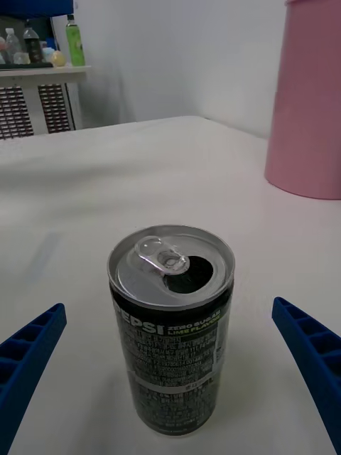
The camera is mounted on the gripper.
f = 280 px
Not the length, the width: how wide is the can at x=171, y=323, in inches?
1.8in
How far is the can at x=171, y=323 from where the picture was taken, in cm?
9.7cm
